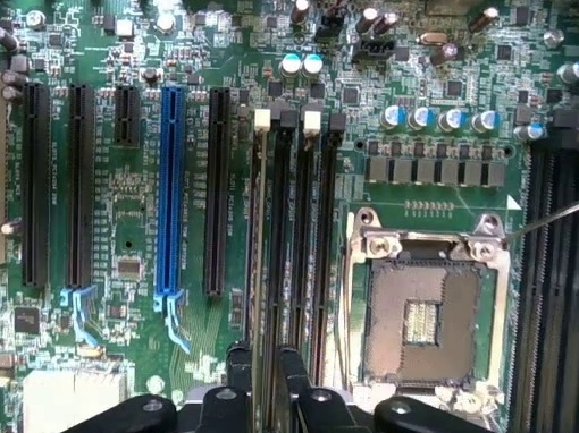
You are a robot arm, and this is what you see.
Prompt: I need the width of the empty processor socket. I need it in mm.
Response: 48 mm or so.

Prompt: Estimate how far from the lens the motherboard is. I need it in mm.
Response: That's 204 mm.

